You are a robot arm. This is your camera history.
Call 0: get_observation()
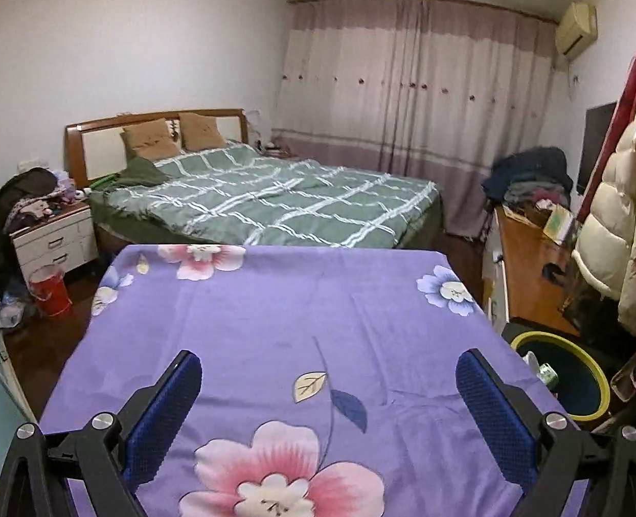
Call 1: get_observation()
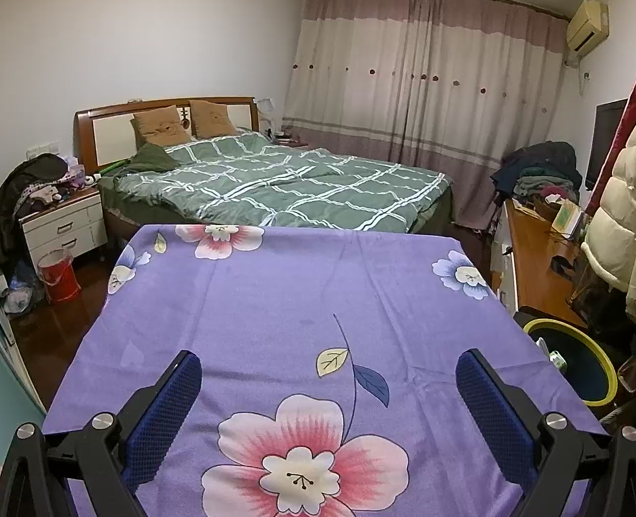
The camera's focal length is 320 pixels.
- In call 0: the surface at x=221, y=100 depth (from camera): 274.8 cm
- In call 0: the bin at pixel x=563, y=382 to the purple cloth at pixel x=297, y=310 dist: 55.8 cm
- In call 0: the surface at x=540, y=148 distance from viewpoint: 222.0 cm
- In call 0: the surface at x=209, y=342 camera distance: 36.7 cm
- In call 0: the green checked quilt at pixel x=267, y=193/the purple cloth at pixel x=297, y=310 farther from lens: the green checked quilt
